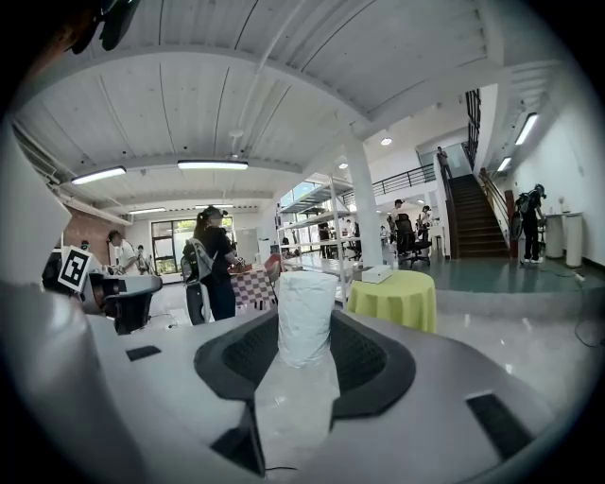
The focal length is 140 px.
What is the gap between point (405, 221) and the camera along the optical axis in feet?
9.453

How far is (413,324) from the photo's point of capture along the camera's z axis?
0.652 m

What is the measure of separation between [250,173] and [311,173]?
154.0 centimetres

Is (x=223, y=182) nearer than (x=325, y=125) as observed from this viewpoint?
No

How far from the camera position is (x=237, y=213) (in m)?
5.671

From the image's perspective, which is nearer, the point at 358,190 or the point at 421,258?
the point at 358,190

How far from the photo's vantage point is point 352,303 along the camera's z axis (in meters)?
0.973

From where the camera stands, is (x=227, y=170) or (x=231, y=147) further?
(x=227, y=170)

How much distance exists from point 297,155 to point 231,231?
4.184 metres

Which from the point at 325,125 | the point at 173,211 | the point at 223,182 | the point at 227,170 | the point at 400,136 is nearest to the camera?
the point at 325,125

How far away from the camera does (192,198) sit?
3488 mm

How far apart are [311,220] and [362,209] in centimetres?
84.6

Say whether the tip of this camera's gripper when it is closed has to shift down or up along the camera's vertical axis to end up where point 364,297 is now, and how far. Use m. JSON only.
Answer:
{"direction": "down", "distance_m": 0.310}

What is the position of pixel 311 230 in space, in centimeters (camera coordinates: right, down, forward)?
(33.0, -56.8, 796.5)

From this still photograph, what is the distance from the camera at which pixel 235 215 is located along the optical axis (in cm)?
563.5

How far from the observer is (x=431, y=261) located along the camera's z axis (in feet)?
8.501

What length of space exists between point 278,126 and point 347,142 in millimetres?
1163

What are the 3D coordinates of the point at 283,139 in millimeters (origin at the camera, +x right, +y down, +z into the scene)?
(-403, -1809, 2232)

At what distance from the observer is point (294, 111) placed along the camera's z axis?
161.4cm

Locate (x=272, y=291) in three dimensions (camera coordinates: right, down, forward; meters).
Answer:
(-0.463, 0.724, 1.918)

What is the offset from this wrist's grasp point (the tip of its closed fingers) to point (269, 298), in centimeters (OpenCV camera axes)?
(-49.3, 76.0, 178.3)

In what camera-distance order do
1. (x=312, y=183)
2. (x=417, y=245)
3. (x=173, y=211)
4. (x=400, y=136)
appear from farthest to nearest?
(x=312, y=183), (x=400, y=136), (x=173, y=211), (x=417, y=245)

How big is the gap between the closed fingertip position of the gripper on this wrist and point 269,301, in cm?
203.6

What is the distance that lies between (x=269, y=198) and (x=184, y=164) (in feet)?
10.585

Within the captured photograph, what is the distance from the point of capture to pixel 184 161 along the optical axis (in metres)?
1.690

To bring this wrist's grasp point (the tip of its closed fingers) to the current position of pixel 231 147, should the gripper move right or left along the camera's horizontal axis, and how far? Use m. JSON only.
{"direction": "left", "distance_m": 1.343}

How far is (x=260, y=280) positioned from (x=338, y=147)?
255.5 cm
